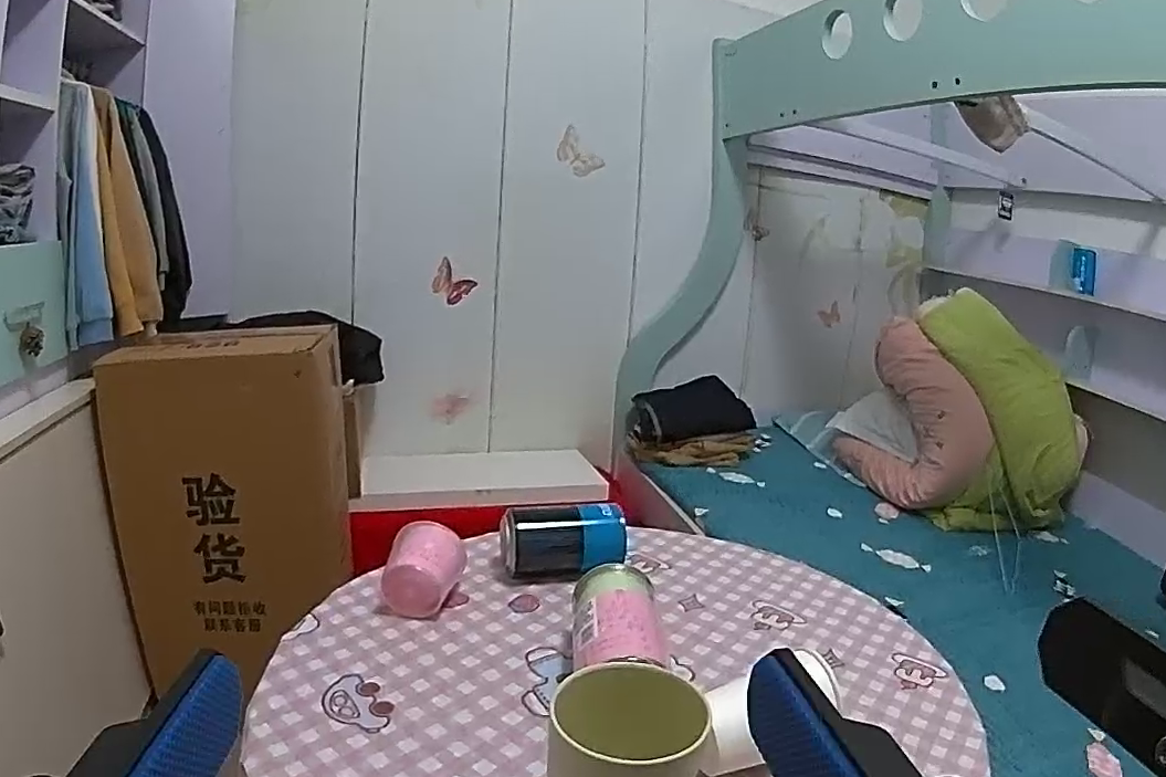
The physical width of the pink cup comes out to 6.3 cm.
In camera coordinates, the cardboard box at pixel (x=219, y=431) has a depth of 113.4 cm.
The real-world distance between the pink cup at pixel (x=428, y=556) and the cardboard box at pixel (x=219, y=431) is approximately 72.1 cm.
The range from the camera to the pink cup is 57.3 cm.
